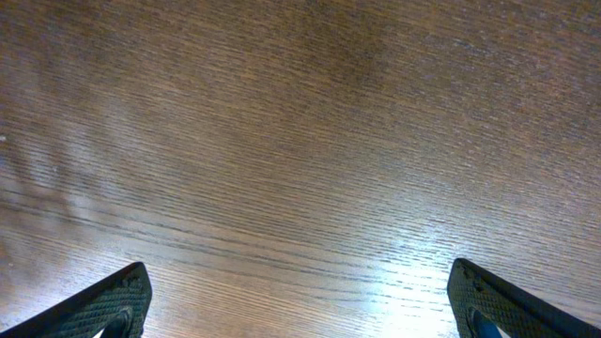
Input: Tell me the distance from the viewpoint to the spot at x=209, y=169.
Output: 150 millimeters.
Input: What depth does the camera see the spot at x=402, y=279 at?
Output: 166 millimeters.
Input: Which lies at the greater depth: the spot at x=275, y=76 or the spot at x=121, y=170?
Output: The spot at x=121, y=170.
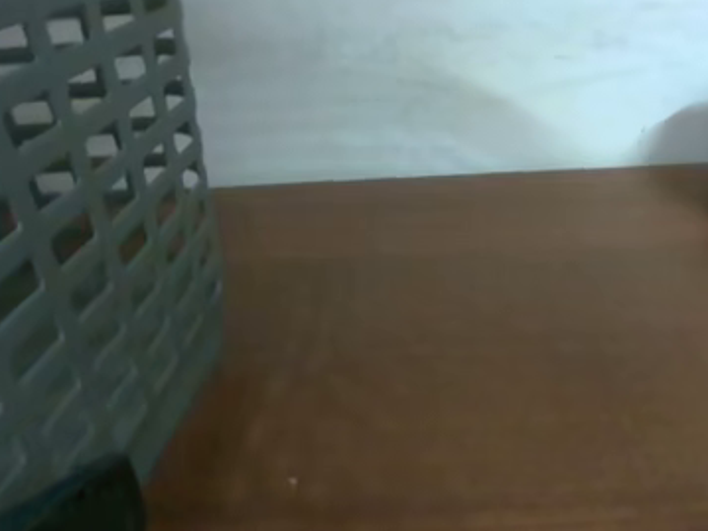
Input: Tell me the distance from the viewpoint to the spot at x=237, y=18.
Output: 605 millimeters.
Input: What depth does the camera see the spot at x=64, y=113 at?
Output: 246 millimeters.
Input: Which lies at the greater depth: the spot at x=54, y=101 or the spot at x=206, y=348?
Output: The spot at x=206, y=348.
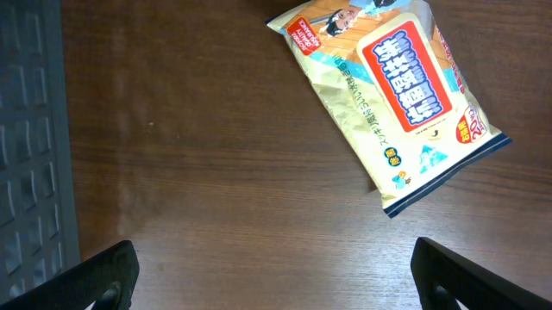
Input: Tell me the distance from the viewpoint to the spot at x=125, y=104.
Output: 263 millimeters.
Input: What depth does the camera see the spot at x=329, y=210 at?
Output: 300 millimeters.
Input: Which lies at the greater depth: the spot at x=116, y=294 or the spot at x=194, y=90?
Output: The spot at x=194, y=90.
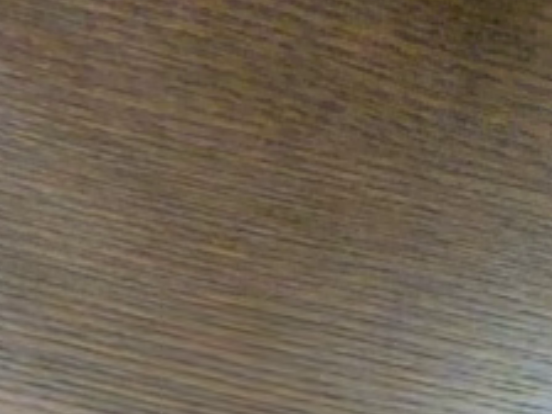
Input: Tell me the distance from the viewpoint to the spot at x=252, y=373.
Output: 153 millimeters.
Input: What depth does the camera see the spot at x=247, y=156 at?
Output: 141 millimeters.
